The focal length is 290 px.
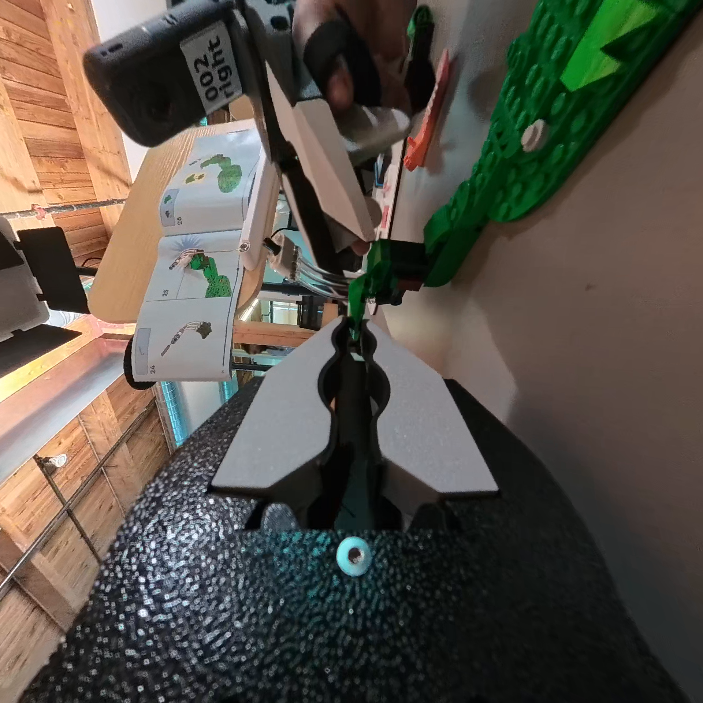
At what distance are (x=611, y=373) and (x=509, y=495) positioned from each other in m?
0.04

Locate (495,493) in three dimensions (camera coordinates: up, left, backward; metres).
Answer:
(-0.031, -0.031, -0.064)

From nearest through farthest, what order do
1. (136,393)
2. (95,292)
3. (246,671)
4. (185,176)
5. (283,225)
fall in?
(246,671)
(95,292)
(185,176)
(283,225)
(136,393)

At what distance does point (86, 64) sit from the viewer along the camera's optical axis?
149 mm

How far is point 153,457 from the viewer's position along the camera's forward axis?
488.1 centimetres

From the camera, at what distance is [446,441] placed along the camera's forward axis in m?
0.07

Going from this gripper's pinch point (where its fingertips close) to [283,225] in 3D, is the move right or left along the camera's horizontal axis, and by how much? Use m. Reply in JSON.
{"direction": "left", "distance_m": 0.853}

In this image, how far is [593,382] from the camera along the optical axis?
7.2 cm

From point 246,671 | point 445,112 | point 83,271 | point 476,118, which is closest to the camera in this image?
point 246,671

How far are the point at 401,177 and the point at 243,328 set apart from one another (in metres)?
2.80

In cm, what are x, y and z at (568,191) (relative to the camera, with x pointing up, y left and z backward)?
(4.6, -6.3, -8.6)

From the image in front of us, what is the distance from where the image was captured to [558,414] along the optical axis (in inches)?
3.22

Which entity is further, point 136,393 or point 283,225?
point 136,393

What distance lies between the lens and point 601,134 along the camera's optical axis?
0.249 ft

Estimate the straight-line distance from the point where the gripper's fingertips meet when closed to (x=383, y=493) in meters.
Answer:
0.09

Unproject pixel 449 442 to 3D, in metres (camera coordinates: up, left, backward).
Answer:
(-0.023, -0.025, -0.074)

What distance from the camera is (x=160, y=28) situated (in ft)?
0.51

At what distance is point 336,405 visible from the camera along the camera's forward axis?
1.275 feet

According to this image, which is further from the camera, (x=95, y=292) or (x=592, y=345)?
(x=95, y=292)

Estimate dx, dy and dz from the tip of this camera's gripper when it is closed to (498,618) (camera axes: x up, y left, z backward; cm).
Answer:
(-5.4, -2.1, 10.9)

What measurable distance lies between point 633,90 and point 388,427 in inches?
3.85

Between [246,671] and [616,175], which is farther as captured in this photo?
[616,175]

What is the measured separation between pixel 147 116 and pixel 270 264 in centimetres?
11.9

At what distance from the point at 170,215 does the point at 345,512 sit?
0.41 metres

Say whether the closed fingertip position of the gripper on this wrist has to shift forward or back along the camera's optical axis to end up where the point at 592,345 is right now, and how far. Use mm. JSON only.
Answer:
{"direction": "back", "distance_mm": 79}

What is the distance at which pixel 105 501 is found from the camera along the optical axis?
153.06 inches

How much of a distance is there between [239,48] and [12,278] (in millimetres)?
672
